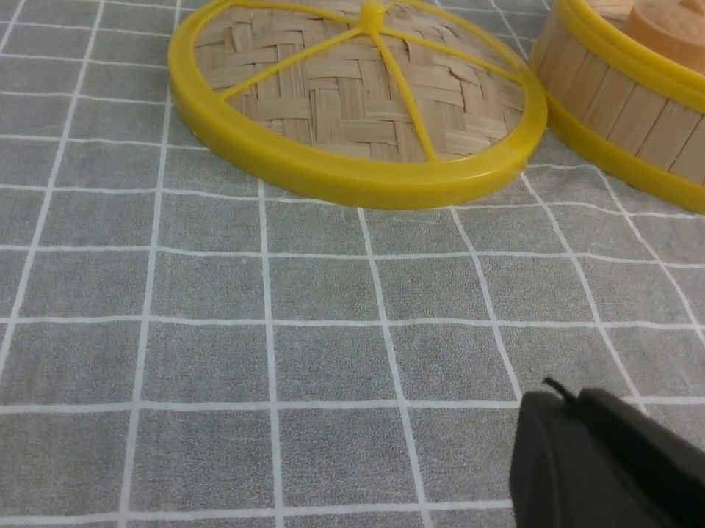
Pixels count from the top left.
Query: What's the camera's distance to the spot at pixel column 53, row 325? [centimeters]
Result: 23.5 cm.
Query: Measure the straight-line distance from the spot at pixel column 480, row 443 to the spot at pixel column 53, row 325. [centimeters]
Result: 15.8 cm.
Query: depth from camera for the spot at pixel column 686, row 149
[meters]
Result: 0.347 m.
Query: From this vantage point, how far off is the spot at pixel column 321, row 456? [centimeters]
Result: 21.8 cm.
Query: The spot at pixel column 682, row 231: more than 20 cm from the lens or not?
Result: Yes.
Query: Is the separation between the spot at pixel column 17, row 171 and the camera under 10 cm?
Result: No.
